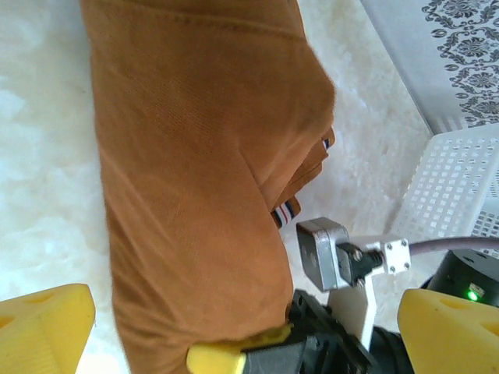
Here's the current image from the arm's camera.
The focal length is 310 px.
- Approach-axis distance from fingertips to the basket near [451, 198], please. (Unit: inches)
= 10.9
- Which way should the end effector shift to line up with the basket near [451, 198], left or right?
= right
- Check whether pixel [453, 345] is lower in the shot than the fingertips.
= yes
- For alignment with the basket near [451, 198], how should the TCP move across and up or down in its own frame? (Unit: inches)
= right 10.3, down 4.2
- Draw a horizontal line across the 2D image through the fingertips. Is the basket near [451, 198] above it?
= yes
